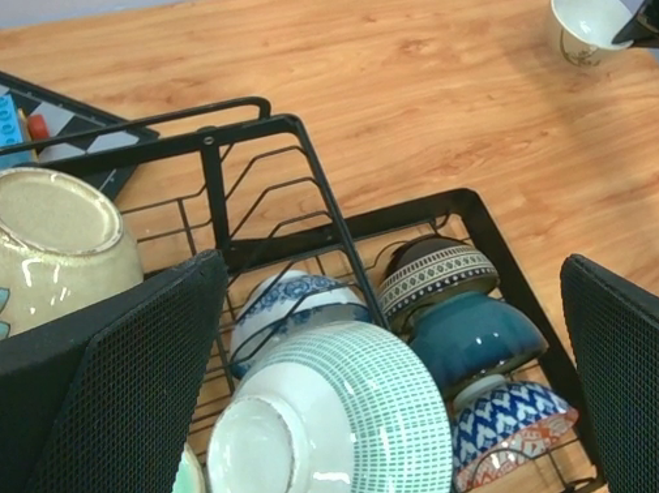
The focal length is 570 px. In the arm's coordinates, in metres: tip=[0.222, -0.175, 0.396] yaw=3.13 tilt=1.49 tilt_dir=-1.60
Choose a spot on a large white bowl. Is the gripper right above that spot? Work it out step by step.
Large white bowl: at (332, 428)
Going straight down, the gripper lands at: (346, 375)
Gap right in the picture ≈ -0.005 m
Gap up in the picture ≈ -0.021 m
Picture right, in the arm's axes = (cos(yaw), sin(yaw)) = (cos(3.13), sin(3.13)) = (-1.000, 0.012)
Picture up, in the arm's axes = (-sin(yaw), cos(yaw)) = (-0.012, -1.000)
Move = gap right × picture right + gap up × picture up = -0.005 × (-1.000, 0.012) + (-0.021) × (-0.012, -1.000) = (0.005, 0.021) m
Goal = tip + move = (0.222, -0.175) + (0.005, 0.021) = (0.227, -0.154) m
Distance to move = √(0.005² + 0.021²) = 0.022 m
Lined up (within 0.02 m)? 0.022 ≥ 0.02, so no
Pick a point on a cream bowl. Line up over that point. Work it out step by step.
Cream bowl: at (8, 249)
Going straight down, the gripper lands at: (346, 375)
Gap right in the picture ≈ -0.137 m
Gap up in the picture ≈ 0.034 m
Picture right, in the arm's axes = (cos(yaw), sin(yaw)) = (cos(3.13), sin(3.13)) = (-1.000, 0.012)
Picture up, in the arm's axes = (-sin(yaw), cos(yaw)) = (-0.012, -1.000)
Move = gap right × picture right + gap up × picture up = -0.137 × (-1.000, 0.012) + 0.034 × (-0.012, -1.000) = (0.137, -0.036) m
Goal = tip + move = (0.222, -0.175) + (0.137, -0.036) = (0.359, -0.211) m
Distance to move = √(0.137² + (-0.036)²) = 0.142 m
Already lined up (within 0.02 m)? 0.142 ≥ 0.02, so no
